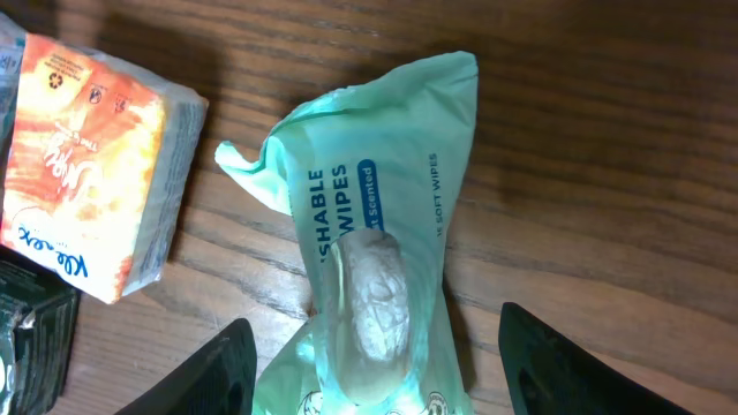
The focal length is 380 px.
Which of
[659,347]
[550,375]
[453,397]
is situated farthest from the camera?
[659,347]

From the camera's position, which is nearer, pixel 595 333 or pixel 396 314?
pixel 396 314

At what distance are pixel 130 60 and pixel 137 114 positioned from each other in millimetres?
45

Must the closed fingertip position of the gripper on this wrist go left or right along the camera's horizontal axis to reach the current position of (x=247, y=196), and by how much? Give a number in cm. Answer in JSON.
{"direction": "left", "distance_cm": 4.4}

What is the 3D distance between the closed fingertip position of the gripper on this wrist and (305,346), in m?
0.030

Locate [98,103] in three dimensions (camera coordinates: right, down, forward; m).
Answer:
(-0.077, -0.030, 0.107)

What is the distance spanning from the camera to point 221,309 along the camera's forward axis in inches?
5.92

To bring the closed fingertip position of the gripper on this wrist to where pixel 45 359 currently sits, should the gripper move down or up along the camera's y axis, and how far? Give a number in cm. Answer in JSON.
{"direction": "down", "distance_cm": 2.8}

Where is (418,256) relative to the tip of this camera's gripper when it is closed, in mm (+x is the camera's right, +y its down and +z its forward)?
(13, -22, 1)

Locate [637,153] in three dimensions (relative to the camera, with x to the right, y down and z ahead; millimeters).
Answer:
(86, -16, 117)

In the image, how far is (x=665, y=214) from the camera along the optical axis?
0.391ft

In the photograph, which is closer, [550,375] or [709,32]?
[550,375]

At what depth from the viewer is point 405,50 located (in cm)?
12.2

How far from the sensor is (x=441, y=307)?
0.393 ft

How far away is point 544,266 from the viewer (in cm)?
12.8

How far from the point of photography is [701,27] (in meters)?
0.109

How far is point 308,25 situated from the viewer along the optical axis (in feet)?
0.410

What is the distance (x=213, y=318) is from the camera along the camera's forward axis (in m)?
0.152

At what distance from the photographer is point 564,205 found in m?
0.123

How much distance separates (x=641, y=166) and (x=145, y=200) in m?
0.157

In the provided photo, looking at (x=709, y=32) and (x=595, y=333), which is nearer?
(x=709, y=32)

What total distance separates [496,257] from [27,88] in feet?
0.523

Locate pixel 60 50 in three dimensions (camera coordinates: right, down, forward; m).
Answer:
(-0.092, -0.047, 0.112)

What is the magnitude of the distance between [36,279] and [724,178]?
0.253m

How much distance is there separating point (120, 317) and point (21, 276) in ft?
0.137

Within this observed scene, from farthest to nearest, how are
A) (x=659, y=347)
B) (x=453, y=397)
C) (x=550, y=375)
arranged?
1. (x=659, y=347)
2. (x=453, y=397)
3. (x=550, y=375)

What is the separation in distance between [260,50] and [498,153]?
0.089 m
